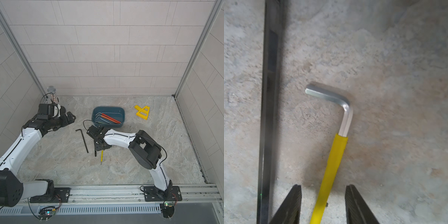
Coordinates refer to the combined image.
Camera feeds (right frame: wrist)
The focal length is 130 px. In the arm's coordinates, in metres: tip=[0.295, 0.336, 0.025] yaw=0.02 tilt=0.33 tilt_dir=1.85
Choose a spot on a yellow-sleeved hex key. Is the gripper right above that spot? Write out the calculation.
Yellow-sleeved hex key: pixel (335, 159)
Where the gripper would land: (325, 186)
Error right in the image ≈ 0.007 m
Error up in the image ≈ 0.022 m
Image right, in the arm's axes = (cos(yaw), sin(yaw)) = (cos(0.02), sin(0.02)) = (1.000, 0.020)
Image up, in the arm's axes = (-sin(yaw), cos(yaw)) = (-0.020, 1.000)
Move = error right * image right + error up * image up = 0.007 * (1.000, 0.020) + 0.022 * (-0.020, 1.000) = (0.007, 0.022) m
Goal = tip + move = (0.295, 0.336) + (0.007, 0.022) = (0.302, 0.358) m
Length of the move = sqrt(0.007^2 + 0.022^2) = 0.023 m
Lined up (within 0.02 m)? 0.023 >= 0.02, so no
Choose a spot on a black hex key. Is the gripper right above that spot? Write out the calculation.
Black hex key: pixel (268, 116)
Where the gripper would land: (325, 186)
Error right in the image ≈ -0.041 m
Error up in the image ≈ 0.050 m
Image right, in the arm's axes = (cos(yaw), sin(yaw)) = (cos(0.02), sin(0.02)) = (1.000, 0.020)
Image up, in the arm's axes = (-sin(yaw), cos(yaw)) = (-0.020, 1.000)
Move = error right * image right + error up * image up = -0.041 * (1.000, 0.020) + 0.050 * (-0.020, 1.000) = (-0.042, 0.049) m
Goal = tip + move = (0.295, 0.336) + (-0.042, 0.049) = (0.253, 0.385) m
Length of the move = sqrt((-0.042)^2 + 0.049^2) = 0.065 m
Lined up (within 0.02 m)? 0.065 >= 0.02, so no
